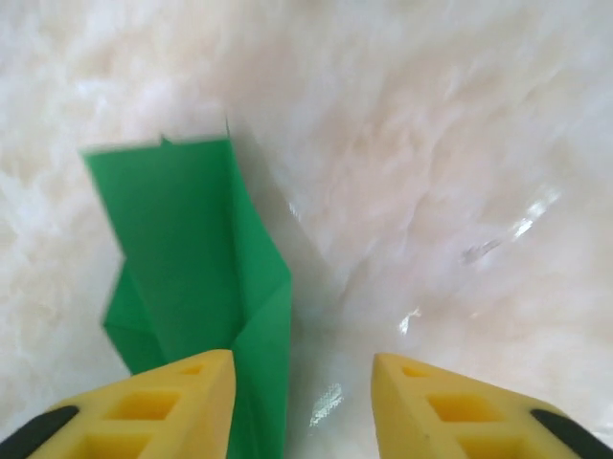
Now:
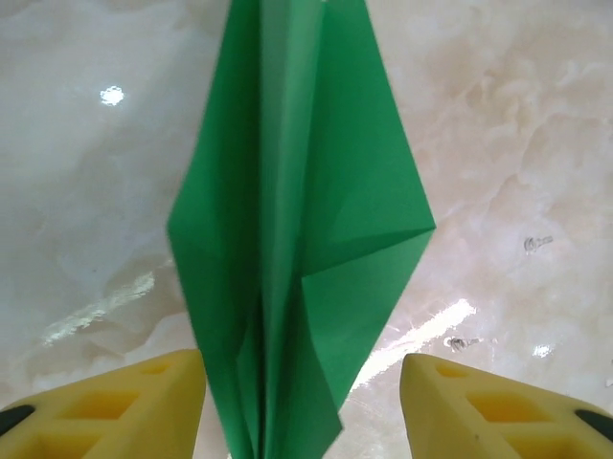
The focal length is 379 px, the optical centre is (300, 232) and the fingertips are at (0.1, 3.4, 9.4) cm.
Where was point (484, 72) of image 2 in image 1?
[363, 121]
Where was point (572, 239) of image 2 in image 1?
[520, 235]
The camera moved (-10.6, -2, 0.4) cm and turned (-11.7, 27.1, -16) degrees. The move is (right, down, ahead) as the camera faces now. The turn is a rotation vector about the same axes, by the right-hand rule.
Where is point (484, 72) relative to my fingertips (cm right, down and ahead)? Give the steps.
Same point in image 1: (363, 121)
Lens distortion: small
Corrected for the turn = (363, 121) rotated by (11.7, -27.1, 16) degrees = (223, 26)
Shift in x = 223 - 484 = -261 px
Pixels from centre = 223 - 300 = -77 px
Depth = (focal length × move right - pixels from centre × move ahead) / shift = (379 × (-10.6) - (-77) × 0.4) / (-261) = (-4017.4 - (-30.8)) / (-261) = -3986.6 / (-261) = 15.3 cm
Right of the camera ≈ 7.5 cm
Down from the camera ≈ -6.6 cm
From the fingertips = (right, down, depth) - fingertips = (7.5, -6.6, 15.3) - (0.1, 3.4, 9.4) = (7.4, -10.0, 5.9) cm
Would the fingertips close on that exact spot? no
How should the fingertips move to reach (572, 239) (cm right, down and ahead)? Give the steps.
Same point in image 1: (520, 235)
Lens distortion: small
Corrected for the turn = (520, 235) rotated by (11.7, -27.1, 16) degrees = (325, 191)
Shift in x = 325 - 572 = -247 px
Pixels from centre = 325 - 300 = 25 px
Depth = (focal length × move right - pixels from centre × move ahead) / shift = (379 × (-10.6) - 25 × 0.4) / (-247) = (-4017.4 - 10) / (-247) = -4027.4 / (-247) = 16.3 cm
Right of the camera ≈ 11.9 cm
Down from the camera ≈ 0.3 cm
From the fingertips = (right, down, depth) - fingertips = (11.9, 0.3, 16.3) - (0.1, 3.4, 9.4) = (11.8, -3.1, 6.9) cm
Would the fingertips close on that exact spot? no
